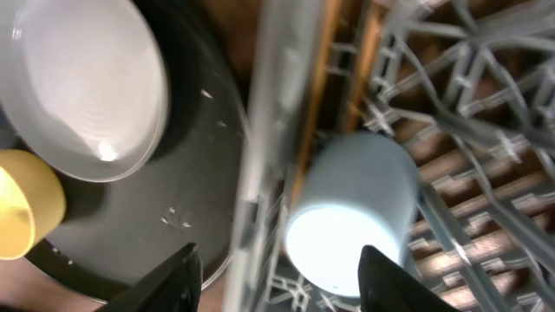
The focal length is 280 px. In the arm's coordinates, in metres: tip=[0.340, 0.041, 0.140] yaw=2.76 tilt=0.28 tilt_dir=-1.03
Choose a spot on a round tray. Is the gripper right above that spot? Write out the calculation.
Round tray: pixel (137, 216)
Spot straight below the gripper: (296, 204)
Error right in the image ≈ -0.188 m
Error up in the image ≈ -0.082 m
Image right, in the arm's axes = (cos(yaw), sin(yaw)) = (cos(2.76), sin(2.76)) = (-0.928, 0.372)
Image up, in the arm's axes = (-sin(yaw), cos(yaw)) = (-0.372, -0.928)
Move = error right × image right + error up × image up = -0.188 × (-0.928, 0.372) + (-0.082) × (-0.372, -0.928) = (0.205, 0.006) m
New position = tip + move = (0.340, 0.041) + (0.205, 0.006) = (0.545, 0.047) m
Length of the move = √(0.205² + 0.006²) = 0.205 m
Lined up (within 0.02 m)? 0.205 ≥ 0.02, so no
